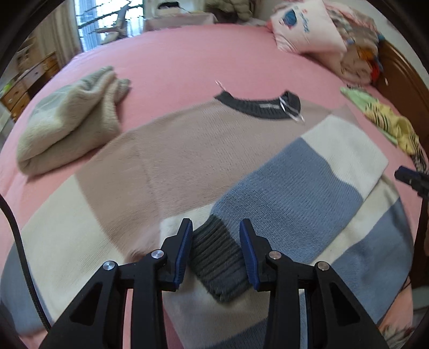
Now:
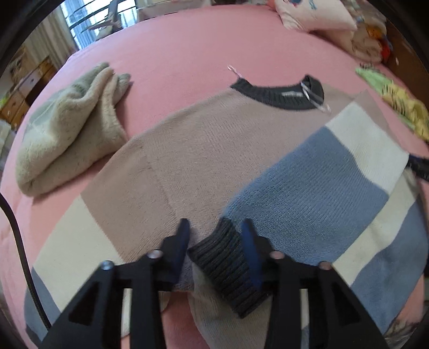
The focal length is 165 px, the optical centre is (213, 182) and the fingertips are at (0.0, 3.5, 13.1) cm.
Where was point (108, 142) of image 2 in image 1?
[105, 132]
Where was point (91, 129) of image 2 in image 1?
[91, 120]
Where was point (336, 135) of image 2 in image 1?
[312, 146]
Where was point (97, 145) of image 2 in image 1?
[95, 134]
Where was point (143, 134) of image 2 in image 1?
[136, 129]
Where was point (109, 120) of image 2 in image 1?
[108, 113]
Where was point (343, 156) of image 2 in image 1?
[319, 165]
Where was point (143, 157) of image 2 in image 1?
[133, 147]
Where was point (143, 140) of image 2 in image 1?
[135, 134]
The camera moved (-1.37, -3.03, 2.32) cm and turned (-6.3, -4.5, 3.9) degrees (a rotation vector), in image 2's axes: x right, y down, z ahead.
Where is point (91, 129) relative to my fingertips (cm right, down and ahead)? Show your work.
Match in image 1: (91, 120)
Lens distortion: too large to triangulate
Estimated depth ≈ 14.7 cm
Right of the camera ≈ -14.3 cm
Down from the camera ≈ -6.2 cm
Offset = (right, down, depth) − fingertips = (-14.3, -6.2, 14.7) − (0.0, 3.5, 13.1) = (-14.3, -9.7, 1.6) cm
Between the fingers? no
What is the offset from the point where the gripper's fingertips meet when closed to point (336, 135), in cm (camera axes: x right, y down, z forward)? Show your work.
Match in image 1: (312, 146)
Lens distortion: too large to triangulate
Estimated depth ≈ 16.2 cm
Right of the camera ≈ 15.8 cm
Down from the camera ≈ -5.9 cm
Offset = (right, down, depth) − fingertips = (15.8, -5.9, 16.2) − (0.0, 3.5, 13.1) = (15.8, -9.4, 3.1) cm
Between the fingers? no
